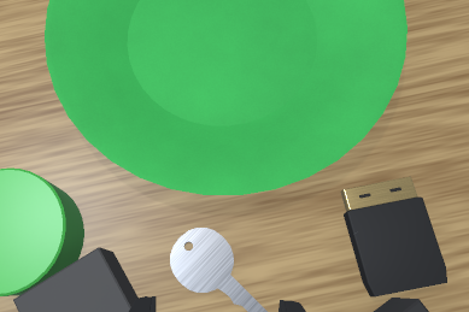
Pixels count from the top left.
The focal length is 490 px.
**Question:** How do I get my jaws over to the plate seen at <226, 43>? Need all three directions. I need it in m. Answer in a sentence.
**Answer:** In the tool frame, the plate seen at <226, 43> is offset from the fingertips by 0.01m to the right, 0.06m up and 0.12m forward.

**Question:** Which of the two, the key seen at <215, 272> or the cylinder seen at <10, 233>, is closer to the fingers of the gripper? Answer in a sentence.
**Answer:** Between the key seen at <215, 272> and the cylinder seen at <10, 233>, my fingertips are closest to the key.

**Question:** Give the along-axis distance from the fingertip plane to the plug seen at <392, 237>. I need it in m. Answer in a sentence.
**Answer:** Ignoring sideways offset, the plug seen at <392, 237> is ahead of the fingertips along the approach axis by 0.05m.

